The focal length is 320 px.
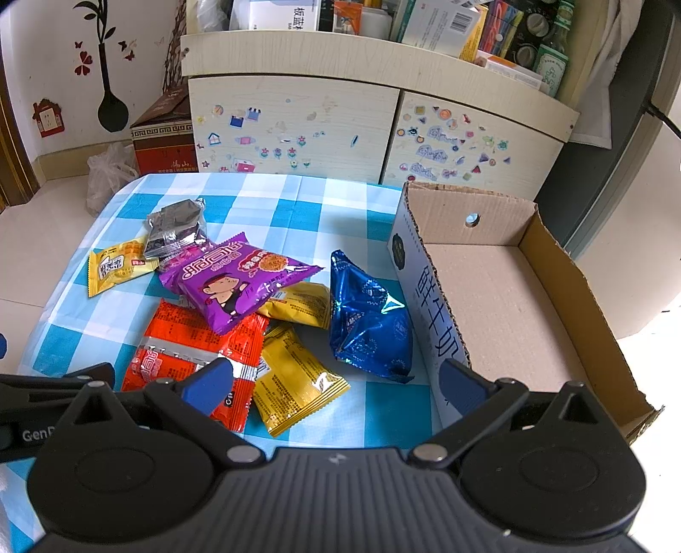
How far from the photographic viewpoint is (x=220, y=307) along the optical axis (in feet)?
0.649

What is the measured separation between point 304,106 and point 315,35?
0.095 m

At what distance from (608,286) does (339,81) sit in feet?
1.944

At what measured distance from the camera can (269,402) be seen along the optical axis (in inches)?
8.33

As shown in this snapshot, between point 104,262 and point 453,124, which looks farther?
point 453,124

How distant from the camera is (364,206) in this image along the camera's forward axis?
395 millimetres

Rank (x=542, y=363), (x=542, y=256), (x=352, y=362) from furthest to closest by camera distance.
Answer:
(x=542, y=256)
(x=542, y=363)
(x=352, y=362)

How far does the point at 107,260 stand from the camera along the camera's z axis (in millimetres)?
278

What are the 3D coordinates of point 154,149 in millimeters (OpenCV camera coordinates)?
(-382, -286, 537)

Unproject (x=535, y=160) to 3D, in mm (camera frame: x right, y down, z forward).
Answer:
(300, -191, 383)

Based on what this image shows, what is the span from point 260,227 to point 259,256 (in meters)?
0.115

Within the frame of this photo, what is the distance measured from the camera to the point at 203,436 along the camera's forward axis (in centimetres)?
6.0

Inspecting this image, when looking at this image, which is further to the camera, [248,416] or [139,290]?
[139,290]

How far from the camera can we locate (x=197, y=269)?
0.236 meters

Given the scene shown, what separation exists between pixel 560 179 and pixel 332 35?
1.486ft

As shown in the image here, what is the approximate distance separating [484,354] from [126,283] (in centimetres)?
36.6

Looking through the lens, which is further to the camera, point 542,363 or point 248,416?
point 542,363

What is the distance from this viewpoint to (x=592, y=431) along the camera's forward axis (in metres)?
0.049

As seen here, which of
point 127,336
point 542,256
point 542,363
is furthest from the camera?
point 542,256

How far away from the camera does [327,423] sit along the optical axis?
0.733ft

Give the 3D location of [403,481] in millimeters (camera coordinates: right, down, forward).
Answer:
(12, 34, 47)

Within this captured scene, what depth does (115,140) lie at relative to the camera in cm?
79.1

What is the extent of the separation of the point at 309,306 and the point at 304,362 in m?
0.044
